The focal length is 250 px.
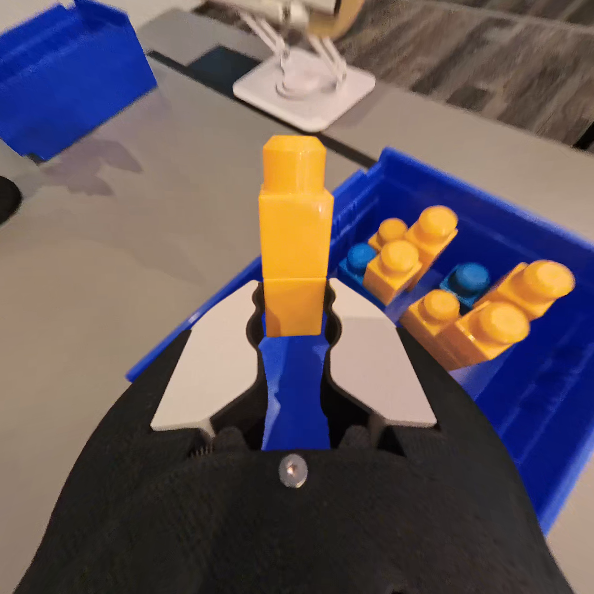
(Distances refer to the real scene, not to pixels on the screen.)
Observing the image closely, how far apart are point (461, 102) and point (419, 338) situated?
1.857m

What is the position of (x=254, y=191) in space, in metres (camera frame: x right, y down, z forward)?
(-0.062, -0.154, 0.363)

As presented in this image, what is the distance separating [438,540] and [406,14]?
9.877 feet

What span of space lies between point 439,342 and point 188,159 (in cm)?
44.5

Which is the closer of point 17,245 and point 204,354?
point 204,354

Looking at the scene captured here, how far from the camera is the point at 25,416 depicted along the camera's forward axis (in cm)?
27.3

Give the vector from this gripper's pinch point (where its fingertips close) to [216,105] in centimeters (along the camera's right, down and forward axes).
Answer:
(-14.7, -34.6, 31.5)

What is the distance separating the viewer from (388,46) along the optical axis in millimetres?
1760

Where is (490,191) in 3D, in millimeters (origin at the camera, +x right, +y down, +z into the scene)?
(243, -132, 312)

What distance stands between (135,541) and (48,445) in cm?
33.7

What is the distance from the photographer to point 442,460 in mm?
55

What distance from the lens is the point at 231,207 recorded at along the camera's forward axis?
1.169 feet

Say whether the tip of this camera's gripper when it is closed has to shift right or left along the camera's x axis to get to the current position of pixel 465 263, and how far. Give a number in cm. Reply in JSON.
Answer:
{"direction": "right", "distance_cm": 14.9}

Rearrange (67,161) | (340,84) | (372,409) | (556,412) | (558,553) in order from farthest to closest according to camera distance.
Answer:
1. (67,161)
2. (340,84)
3. (558,553)
4. (556,412)
5. (372,409)

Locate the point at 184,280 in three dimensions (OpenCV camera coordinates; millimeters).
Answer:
(-143, -21, 317)

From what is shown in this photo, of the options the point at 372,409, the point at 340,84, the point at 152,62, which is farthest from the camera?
the point at 152,62

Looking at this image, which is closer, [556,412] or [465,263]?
[556,412]

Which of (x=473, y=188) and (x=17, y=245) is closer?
(x=473, y=188)

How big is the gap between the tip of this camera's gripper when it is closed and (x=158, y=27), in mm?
888

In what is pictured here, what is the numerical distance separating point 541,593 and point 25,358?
45.2 cm

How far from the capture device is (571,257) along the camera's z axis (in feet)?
0.572

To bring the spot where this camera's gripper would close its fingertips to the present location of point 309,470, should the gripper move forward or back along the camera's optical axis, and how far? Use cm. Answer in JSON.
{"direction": "back", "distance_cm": 9.5}

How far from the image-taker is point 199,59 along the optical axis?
53.5 centimetres

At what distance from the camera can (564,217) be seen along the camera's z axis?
11.26 inches

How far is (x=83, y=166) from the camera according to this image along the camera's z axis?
437mm

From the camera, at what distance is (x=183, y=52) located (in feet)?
1.826

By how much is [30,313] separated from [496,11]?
3.061 meters
